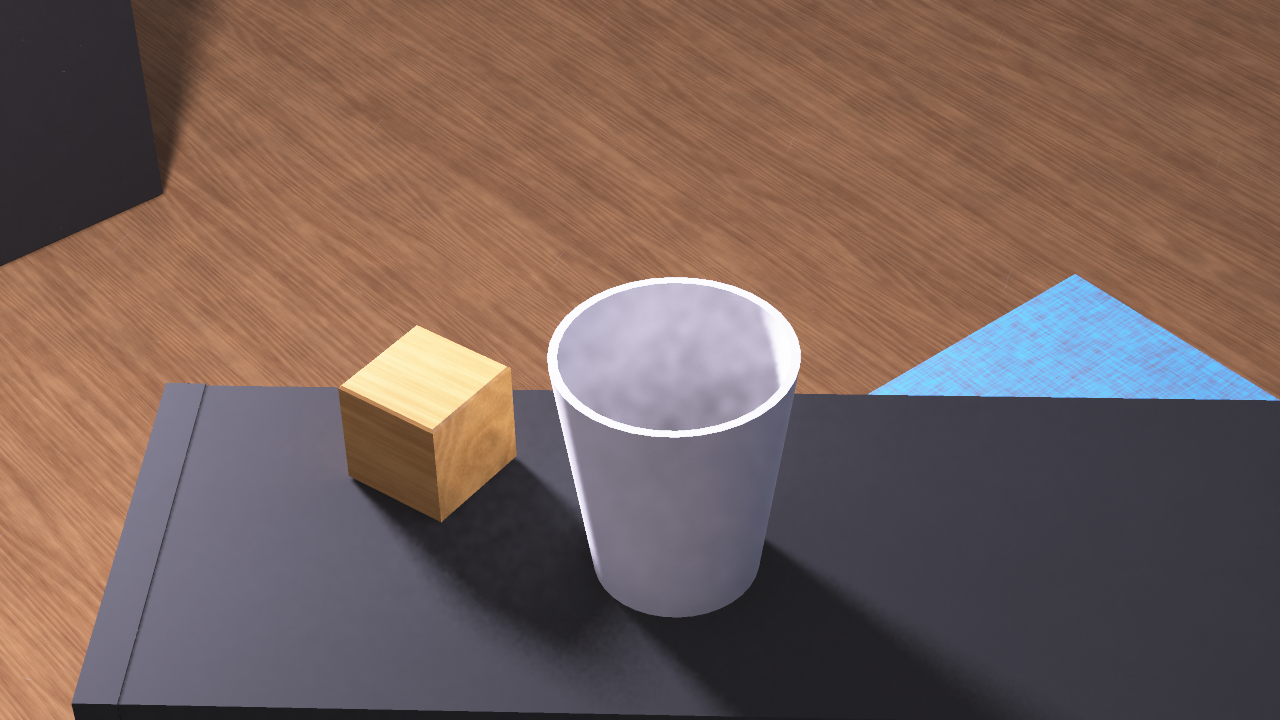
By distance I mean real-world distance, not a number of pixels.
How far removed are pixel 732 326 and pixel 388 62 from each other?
2472mm

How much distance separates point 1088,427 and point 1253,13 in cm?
252.7

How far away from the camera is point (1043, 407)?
896 millimetres

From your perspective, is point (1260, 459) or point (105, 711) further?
point (1260, 459)

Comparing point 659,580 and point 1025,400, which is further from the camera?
point 1025,400

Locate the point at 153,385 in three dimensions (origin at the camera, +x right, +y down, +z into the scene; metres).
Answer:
(-0.526, 0.028, 2.742)

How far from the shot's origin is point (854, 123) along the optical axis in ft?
10.193

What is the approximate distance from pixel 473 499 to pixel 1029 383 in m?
0.867

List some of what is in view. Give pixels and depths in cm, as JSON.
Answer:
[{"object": "cup", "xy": [682, 486], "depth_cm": 77.1}]

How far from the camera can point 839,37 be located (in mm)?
3260

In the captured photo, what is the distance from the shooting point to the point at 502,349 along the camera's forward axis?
109.40 inches

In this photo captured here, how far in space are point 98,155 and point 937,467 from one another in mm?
2192

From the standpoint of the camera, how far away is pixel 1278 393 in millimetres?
2696

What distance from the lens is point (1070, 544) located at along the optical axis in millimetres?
841

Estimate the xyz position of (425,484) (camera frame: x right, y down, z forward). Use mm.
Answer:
(-72, 42, 848)

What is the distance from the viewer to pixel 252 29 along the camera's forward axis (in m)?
3.302

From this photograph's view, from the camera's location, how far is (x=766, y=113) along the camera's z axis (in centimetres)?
312.7

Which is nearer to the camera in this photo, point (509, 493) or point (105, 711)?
point (105, 711)
